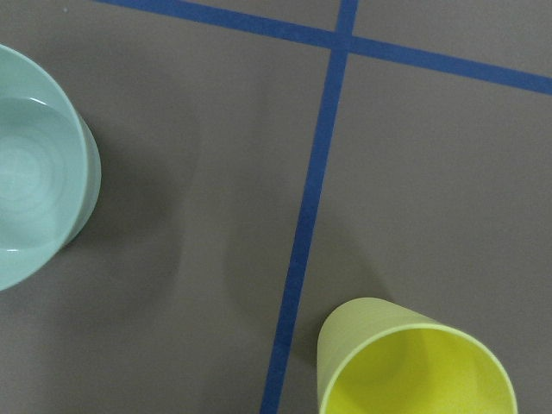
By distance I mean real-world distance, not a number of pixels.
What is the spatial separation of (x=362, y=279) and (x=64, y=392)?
18.2 cm

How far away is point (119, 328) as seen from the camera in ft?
0.746

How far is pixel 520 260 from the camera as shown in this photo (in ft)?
0.769

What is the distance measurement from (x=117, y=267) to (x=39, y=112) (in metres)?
0.096

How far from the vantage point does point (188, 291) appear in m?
0.228

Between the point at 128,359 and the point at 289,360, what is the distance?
0.300 ft

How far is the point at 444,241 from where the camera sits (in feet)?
0.763

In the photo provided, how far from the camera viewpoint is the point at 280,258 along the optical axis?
0.755 ft

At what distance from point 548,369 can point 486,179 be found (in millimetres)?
119

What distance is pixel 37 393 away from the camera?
0.227 m

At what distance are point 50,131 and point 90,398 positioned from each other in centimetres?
15.2

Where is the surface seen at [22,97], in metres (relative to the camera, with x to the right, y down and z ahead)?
(-0.139, -0.061, 0.219)

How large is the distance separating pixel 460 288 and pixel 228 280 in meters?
0.134

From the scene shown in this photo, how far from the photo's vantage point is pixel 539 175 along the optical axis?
233 mm

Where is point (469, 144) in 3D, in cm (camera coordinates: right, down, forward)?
(11.2, -3.8, 23.2)

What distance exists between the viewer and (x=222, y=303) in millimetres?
229

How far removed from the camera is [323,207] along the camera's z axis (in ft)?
0.755

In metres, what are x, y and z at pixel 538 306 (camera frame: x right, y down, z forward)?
(0.154, 0.057, 0.235)
